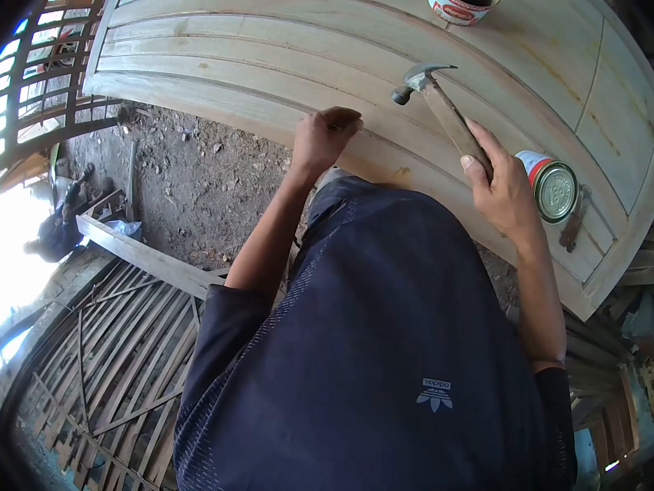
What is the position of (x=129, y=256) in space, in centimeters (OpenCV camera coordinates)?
(-130.5, 6.1, 128.3)

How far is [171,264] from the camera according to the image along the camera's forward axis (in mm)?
1203

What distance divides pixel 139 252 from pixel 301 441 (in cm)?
158.7

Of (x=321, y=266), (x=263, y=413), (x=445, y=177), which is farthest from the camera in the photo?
(x=445, y=177)

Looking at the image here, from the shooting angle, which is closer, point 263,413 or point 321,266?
point 263,413

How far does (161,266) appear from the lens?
1.23 metres

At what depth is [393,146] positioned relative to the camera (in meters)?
0.42

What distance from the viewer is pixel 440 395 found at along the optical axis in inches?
5.68

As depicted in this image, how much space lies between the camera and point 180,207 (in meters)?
1.65

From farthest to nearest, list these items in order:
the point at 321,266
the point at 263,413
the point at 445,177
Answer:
the point at 445,177
the point at 321,266
the point at 263,413

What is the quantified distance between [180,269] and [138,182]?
111.6cm

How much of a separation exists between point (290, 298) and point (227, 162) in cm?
140.0

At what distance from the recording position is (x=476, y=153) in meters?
0.26

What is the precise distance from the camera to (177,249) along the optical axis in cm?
184.8

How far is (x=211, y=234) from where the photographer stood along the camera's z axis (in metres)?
1.68

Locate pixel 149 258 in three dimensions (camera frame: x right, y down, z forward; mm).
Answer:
(-1072, 68, 1236)

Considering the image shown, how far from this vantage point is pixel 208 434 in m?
0.14

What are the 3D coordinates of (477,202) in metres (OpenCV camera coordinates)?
(0.175, -0.052, 0.253)

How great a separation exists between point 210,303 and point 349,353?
0.21 metres

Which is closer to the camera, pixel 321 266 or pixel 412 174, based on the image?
pixel 321 266

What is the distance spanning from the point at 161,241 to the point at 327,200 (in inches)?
78.01

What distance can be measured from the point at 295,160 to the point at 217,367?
11.93 inches
